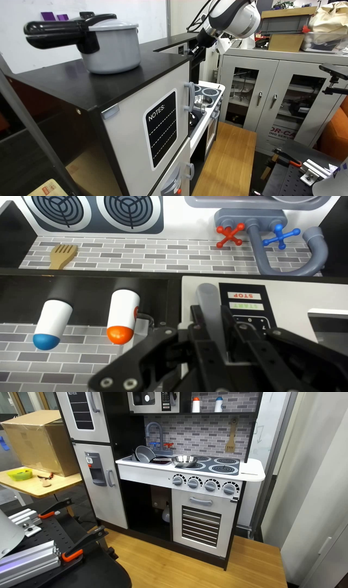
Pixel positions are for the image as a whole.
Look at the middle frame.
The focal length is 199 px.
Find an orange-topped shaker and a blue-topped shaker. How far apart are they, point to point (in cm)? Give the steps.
Orange-topped shaker: pixel (122, 315), depth ≈ 21.3 cm
Blue-topped shaker: pixel (51, 325), depth ≈ 23.1 cm
Gap in the image plane ≈ 8.7 cm
Depth gap = 23.1 − 21.3 = 1.8 cm
Total distance = √(gap in the image plane² + depth gap²) = √(8.7² + 1.8²) = 8.9 cm
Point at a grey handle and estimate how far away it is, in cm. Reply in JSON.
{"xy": [208, 296], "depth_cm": 17.1}
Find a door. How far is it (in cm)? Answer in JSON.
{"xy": [292, 305], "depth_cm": 19.7}
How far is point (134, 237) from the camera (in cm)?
42.4
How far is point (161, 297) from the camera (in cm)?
23.8
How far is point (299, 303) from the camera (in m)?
0.20
